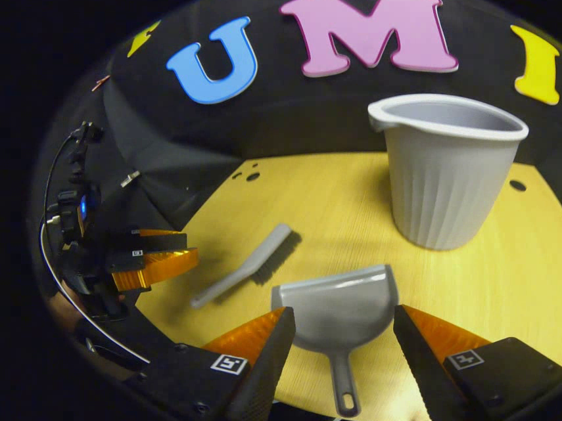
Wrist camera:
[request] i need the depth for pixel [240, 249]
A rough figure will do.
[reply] 49 centimetres
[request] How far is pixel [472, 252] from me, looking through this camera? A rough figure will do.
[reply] 26 centimetres
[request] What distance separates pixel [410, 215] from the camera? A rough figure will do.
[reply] 26 centimetres
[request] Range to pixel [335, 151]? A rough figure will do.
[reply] 64 centimetres
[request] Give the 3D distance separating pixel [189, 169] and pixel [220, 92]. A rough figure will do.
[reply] 38 centimetres
